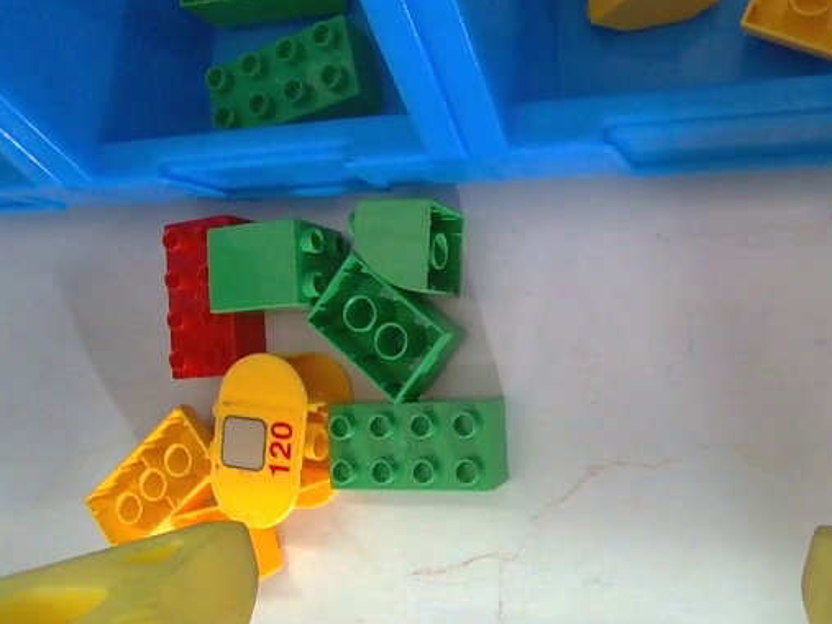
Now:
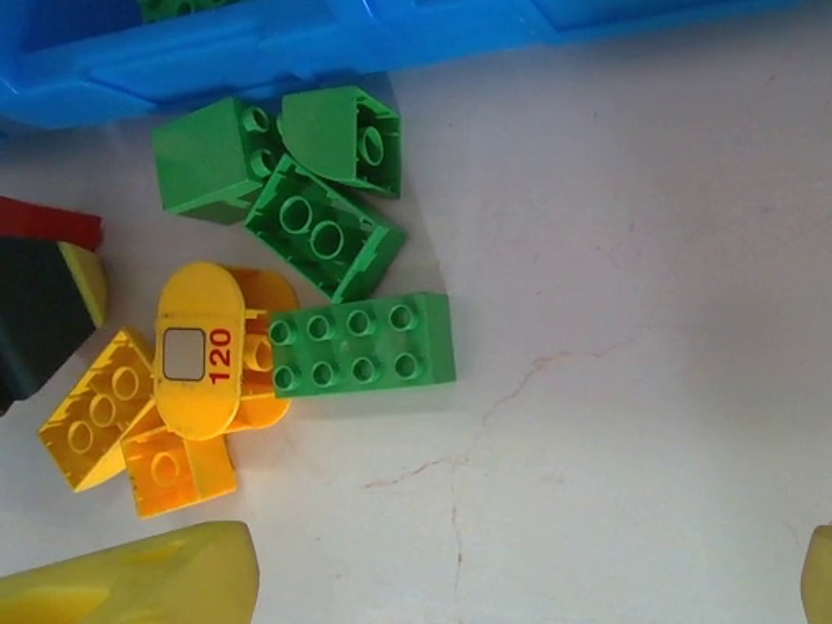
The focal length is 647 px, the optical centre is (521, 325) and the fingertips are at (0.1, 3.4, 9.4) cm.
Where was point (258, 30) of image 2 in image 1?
[343, 149]
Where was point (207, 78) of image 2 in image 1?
[282, 179]
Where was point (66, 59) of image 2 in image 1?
[145, 154]
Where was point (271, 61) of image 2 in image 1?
[349, 172]
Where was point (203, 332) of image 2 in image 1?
[264, 423]
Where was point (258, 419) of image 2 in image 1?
[309, 502]
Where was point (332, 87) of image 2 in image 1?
[406, 199]
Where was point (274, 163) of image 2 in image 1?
[338, 266]
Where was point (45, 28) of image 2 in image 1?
[121, 116]
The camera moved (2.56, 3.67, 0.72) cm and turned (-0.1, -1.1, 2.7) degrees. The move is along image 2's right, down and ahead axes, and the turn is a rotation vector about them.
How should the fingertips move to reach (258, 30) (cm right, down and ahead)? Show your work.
In image 1: (343, 149)
Lens distortion: small
Without the rotation = (343, 149) rotated by (0.1, 1.1, -2.7) degrees = (348, 157)
Shift in y = 157 − 30 = 127 px
Pixels from centre = 157 − 325 = -168 px
Depth = (focal length × move down − pixels from centre × move ahead) / shift = (647 × 3.67 − (-168) × 0.72) / 127 = (2374.49 − (-120.96)) / 127 = 2495.45 / 127 = 19.6 cm
Right of the camera = (x − centre x) × depth / focal length = (258 − 521) × 19.6 / 647 = -8.0 cm
Down from the camera = (y − centre y) × depth / focal length = (30 − 325) × 19.6 / 647 = -8.9 cm
From the fingertips = (right, down, depth) − fingertips = (-8.0, -8.9, 19.6) − (0.1, 3.4, 9.4) = (-8.1, -12.3, 10.2) cm
Would the fingertips close on that exact spot? no
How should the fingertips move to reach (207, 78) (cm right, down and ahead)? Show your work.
In image 1: (282, 179)
Lens distortion: small
Without the rotation = (282, 179) rotated by (0.1, 1.1, -2.7) degrees = (289, 190)
Shift in y = 190 − 78 = 112 px
Pixels from centre = 190 − 325 = -135 px
Depth = (focal length × move down − pixels from centre × move ahead) / shift = (647 × 3.67 − (-135) × 0.72) / 112 = (2374.49 − (-97.2)) / 112 = 2471.69 / 112 = 22.1 cm
Right of the camera ≈ -10.9 cm
Down from the camera ≈ -8.5 cm
From the fingertips = (right, down, depth) − fingertips = (-10.9, -8.5, 22.1) − (0.1, 3.4, 9.4) = (-11.0, -11.9, 12.7) cm
Would the fingertips close on that exact spot? no
